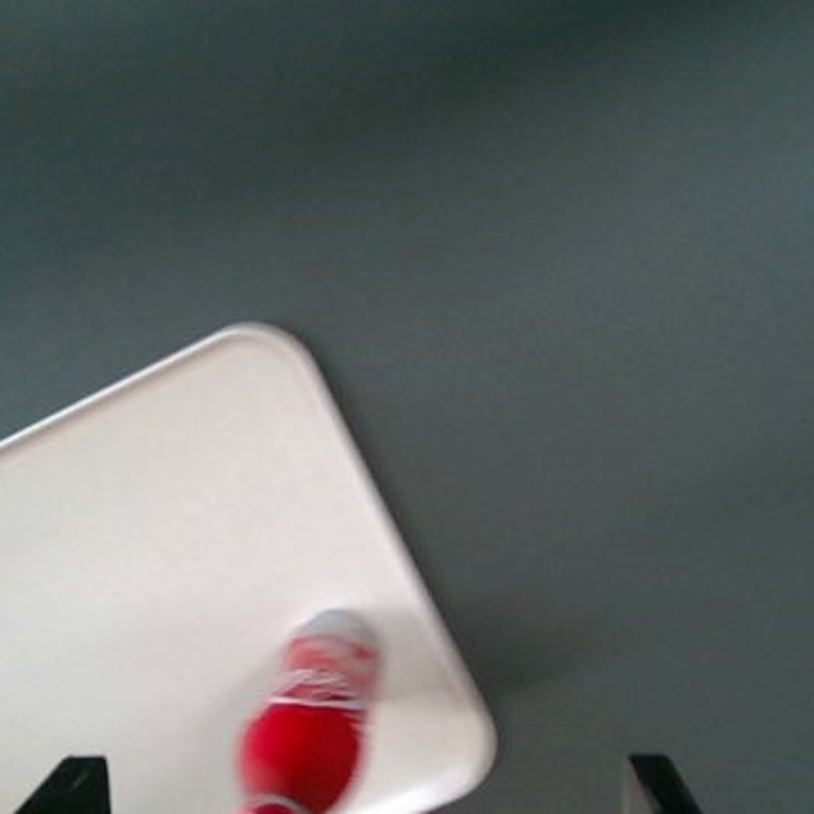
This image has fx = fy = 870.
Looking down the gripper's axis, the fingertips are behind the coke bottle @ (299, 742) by 6 inches.
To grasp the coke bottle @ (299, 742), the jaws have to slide left.
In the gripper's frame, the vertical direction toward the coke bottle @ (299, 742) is down.
